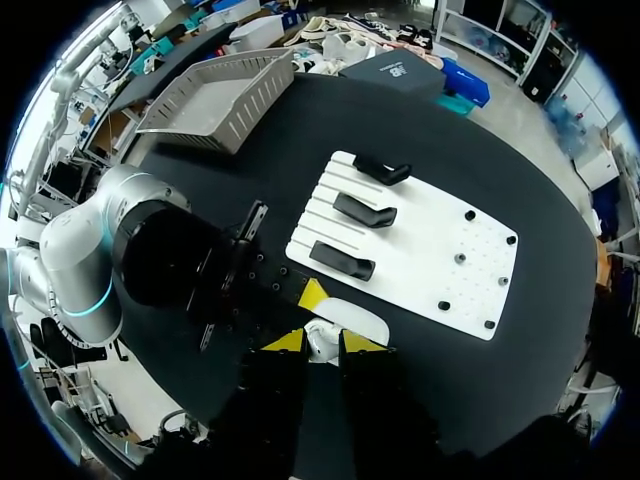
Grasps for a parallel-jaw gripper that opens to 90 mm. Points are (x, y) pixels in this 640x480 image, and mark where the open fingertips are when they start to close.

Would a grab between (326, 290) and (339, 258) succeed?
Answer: No

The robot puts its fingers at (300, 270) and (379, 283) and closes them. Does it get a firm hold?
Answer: No

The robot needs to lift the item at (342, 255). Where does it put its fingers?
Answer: [[334, 279], [349, 245]]

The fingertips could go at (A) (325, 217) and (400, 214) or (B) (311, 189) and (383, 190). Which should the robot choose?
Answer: A

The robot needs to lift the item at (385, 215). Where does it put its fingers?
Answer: [[356, 232], [369, 200]]

